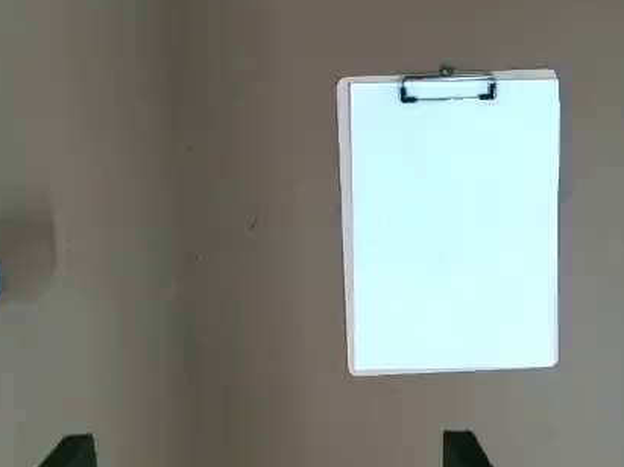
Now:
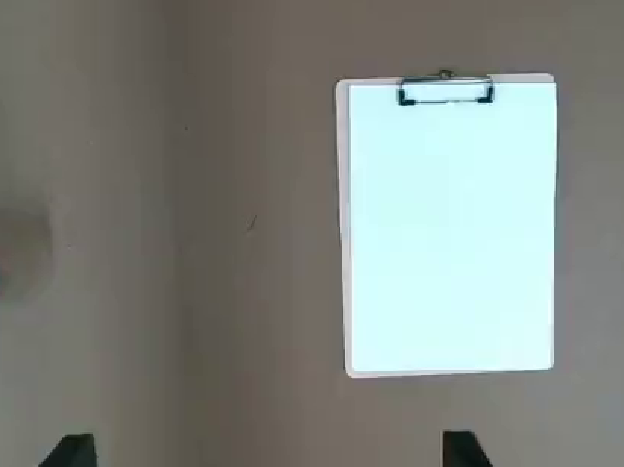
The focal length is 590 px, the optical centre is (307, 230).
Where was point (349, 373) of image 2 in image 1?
[351, 371]
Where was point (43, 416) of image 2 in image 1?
[46, 415]
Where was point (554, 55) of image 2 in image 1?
[557, 53]
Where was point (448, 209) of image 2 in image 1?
[450, 208]
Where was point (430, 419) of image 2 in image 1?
[432, 418]
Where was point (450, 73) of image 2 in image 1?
[451, 70]
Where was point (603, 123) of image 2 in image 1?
[605, 121]
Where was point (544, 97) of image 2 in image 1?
[547, 94]
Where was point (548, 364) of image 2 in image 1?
[552, 362]
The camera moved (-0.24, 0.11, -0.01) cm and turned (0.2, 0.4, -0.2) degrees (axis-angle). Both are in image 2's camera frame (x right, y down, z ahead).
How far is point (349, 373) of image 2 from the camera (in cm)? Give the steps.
Same point in image 1: (351, 371)
Lens distortion: small
Corrected for the turn = (351, 371) rotated by (-0.2, -0.4, 0.2) degrees = (346, 373)
Disparity in x = 346 - 349 = -3 px, too small to triangulate
Depth ~ 62.1 cm
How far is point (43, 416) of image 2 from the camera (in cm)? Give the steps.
Same point in image 1: (46, 415)
Lens distortion: small
Corrected for the turn = (46, 415) rotated by (-0.2, -0.4, 0.2) degrees = (40, 417)
Disparity in x = 40 - 43 = -3 px, too small to triangulate
Depth ~ 62.5 cm
